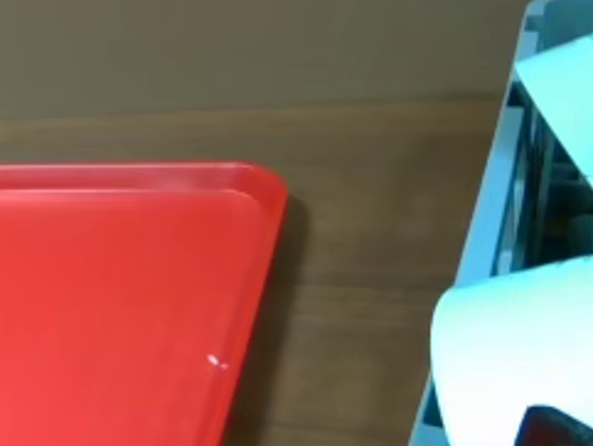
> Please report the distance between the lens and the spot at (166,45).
24.3 inches
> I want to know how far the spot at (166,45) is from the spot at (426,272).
11.7 inches
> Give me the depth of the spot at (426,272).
17.1 inches
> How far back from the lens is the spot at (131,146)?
23.4 inches
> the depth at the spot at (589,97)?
12.3 inches
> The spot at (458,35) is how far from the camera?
23.4 inches
